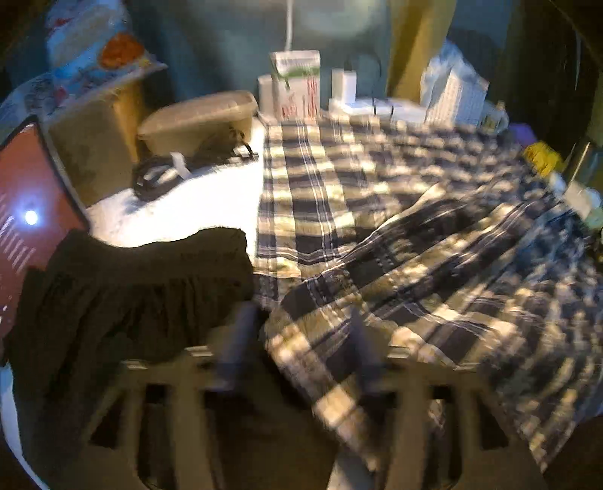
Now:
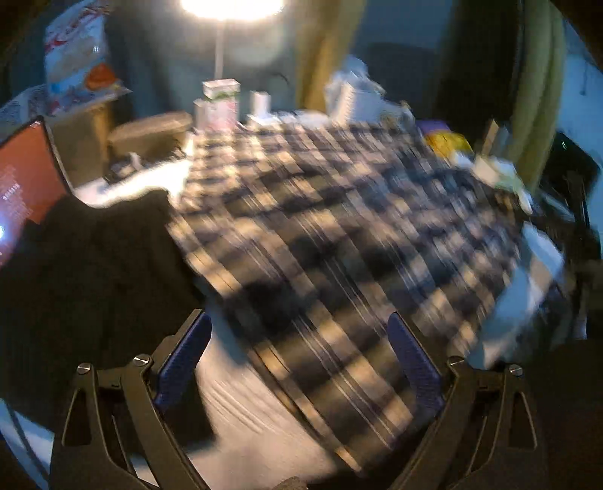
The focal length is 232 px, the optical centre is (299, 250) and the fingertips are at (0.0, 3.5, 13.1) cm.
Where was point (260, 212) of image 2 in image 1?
[408, 296]
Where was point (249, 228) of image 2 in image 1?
[402, 338]
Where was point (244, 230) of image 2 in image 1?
[396, 340]
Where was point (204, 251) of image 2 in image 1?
[340, 391]
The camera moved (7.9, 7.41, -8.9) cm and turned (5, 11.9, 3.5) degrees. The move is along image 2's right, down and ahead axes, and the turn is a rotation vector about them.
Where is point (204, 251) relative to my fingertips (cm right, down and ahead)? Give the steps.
Same point in image 1: (340, 391)
Lens distortion: too large to triangulate
Depth by eye ≈ 17.7 cm
Right of the camera ≈ -7.7 cm
Down from the camera ≈ 0.1 cm
From the fingertips = (right, down, depth) - fingertips = (-7.7, 0.1, 17.7) - (0.0, 3.5, 13.1) = (-7.7, -3.4, 4.6) cm
If I closed now, would that point be between the fingertips? no
